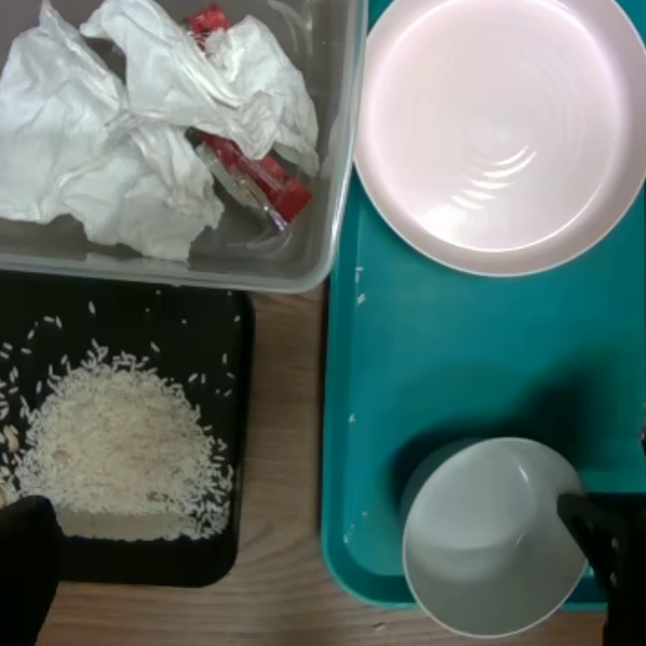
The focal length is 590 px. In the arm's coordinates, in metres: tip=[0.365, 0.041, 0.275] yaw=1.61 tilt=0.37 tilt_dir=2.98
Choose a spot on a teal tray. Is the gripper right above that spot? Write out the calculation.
Teal tray: pixel (470, 356)
Spot straight below the gripper: (309, 334)
Offset right in the image ~ 0.106 m
Offset up in the image ~ -0.014 m
Image right, in the arm's axes = (cos(yaw), sin(yaw)) = (cos(1.61), sin(1.61)) = (-0.039, 0.999)
Image up, in the arm's axes = (-sin(yaw), cos(yaw)) = (-0.999, -0.039)
Move = offset right * image right + offset up * image up = 0.106 * (-0.039, 0.999) + (-0.014) * (-0.999, -0.039) = (0.010, 0.106) m
New position = tip + move = (0.365, 0.041) + (0.010, 0.106) = (0.375, 0.147) m
Distance to move = sqrt(0.010**2 + 0.106**2) = 0.106 m
Lined up (within 0.02 m)? 0.106 >= 0.02, so no
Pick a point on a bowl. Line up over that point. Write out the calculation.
Bowl: pixel (494, 557)
Spot straight below the gripper: (309, 334)
Offset right in the image ~ 0.123 m
Offset up in the image ~ -0.149 m
Image right, in the arm's axes = (cos(yaw), sin(yaw)) = (cos(1.61), sin(1.61)) = (-0.039, 0.999)
Image up, in the arm's axes = (-sin(yaw), cos(yaw)) = (-0.999, -0.039)
Move = offset right * image right + offset up * image up = 0.123 * (-0.039, 0.999) + (-0.149) * (-0.999, -0.039) = (0.144, 0.129) m
New position = tip + move = (0.365, 0.041) + (0.144, 0.129) = (0.509, 0.170) m
Distance to move = sqrt(0.144**2 + 0.129**2) = 0.193 m
Lined up already (within 0.02 m)? 0.193 >= 0.02, so no
